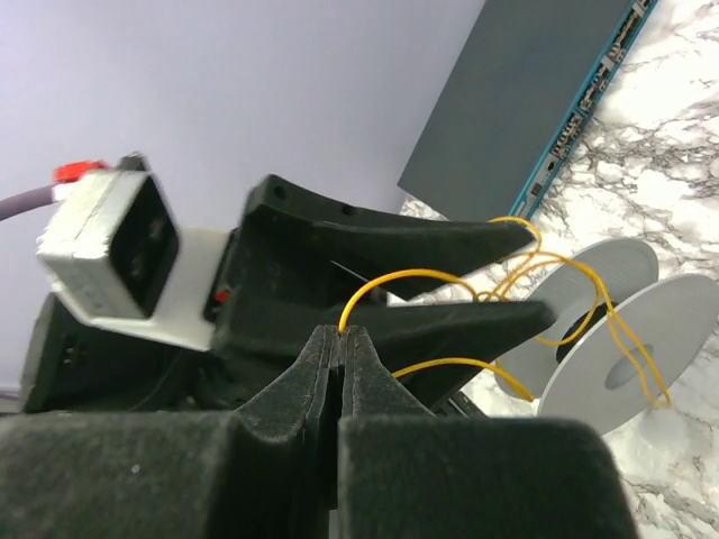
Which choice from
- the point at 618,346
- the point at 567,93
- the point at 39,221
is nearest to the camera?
the point at 618,346

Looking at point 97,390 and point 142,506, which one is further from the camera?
point 97,390

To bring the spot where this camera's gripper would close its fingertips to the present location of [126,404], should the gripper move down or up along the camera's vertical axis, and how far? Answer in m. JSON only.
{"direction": "down", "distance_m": 0.042}

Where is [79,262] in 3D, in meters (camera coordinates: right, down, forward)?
(-0.090, -0.003, 0.138)

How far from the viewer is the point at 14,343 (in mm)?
732

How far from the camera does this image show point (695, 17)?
51.3cm

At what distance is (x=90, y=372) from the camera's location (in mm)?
194

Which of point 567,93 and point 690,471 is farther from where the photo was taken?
point 567,93

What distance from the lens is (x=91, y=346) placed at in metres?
0.19

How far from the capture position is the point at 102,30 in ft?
2.06

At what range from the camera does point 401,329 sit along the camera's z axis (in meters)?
0.16

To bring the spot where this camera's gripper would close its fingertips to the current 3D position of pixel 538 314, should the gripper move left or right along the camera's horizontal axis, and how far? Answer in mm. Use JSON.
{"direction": "right", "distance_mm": 71}

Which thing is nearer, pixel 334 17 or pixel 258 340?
pixel 258 340

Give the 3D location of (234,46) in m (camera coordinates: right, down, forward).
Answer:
(-0.207, -0.364, 0.706)

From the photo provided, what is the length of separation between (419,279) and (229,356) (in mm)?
105

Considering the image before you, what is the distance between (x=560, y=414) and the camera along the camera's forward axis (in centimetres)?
39.0

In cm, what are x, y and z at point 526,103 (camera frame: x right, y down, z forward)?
(23.9, -24.5, 63.8)

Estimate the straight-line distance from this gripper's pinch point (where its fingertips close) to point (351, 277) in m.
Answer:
0.07

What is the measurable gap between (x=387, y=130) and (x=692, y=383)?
0.65 meters

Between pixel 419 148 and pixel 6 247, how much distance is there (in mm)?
703

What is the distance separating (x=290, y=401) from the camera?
7.9 centimetres

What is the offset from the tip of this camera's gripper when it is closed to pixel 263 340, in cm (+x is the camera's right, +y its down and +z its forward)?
(-2.8, 0.4, 0.4)

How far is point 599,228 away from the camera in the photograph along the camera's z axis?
55.2 cm

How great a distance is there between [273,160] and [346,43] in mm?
244

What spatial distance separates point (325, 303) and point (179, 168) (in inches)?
25.36

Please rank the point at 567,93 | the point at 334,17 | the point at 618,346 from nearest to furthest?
the point at 618,346
the point at 567,93
the point at 334,17

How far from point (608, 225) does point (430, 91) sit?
48.8cm
